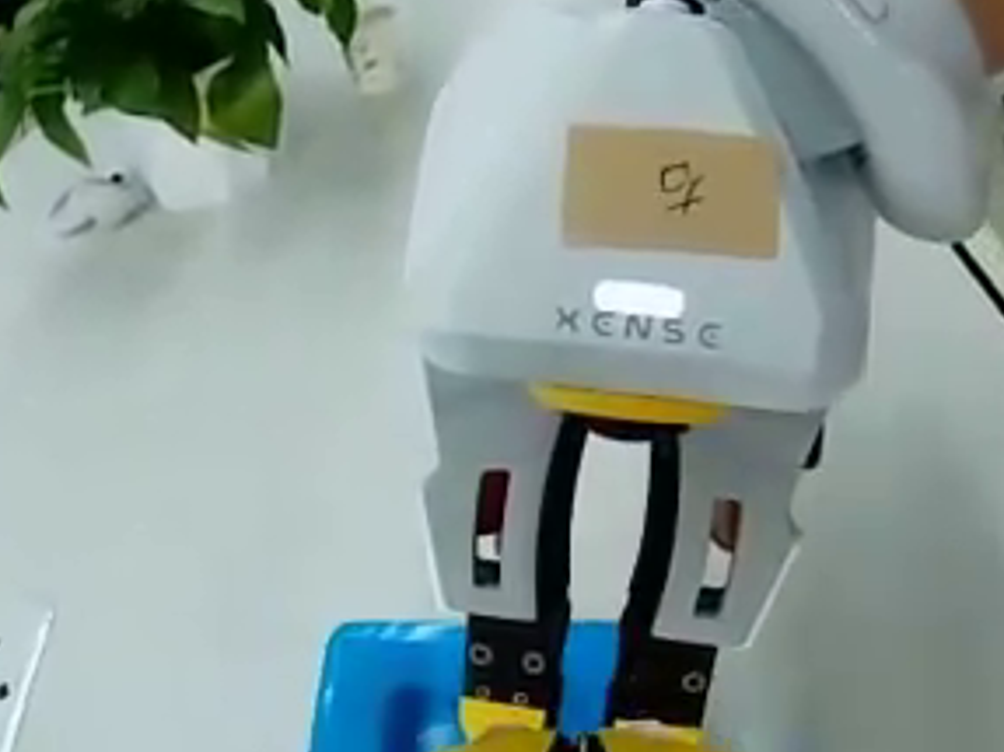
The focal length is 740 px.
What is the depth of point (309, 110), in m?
0.699
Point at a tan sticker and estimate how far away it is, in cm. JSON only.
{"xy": [645, 187], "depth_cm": 8.5}
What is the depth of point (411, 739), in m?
0.265
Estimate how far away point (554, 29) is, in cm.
9.3
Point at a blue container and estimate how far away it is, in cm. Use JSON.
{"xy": [390, 694], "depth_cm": 27.2}
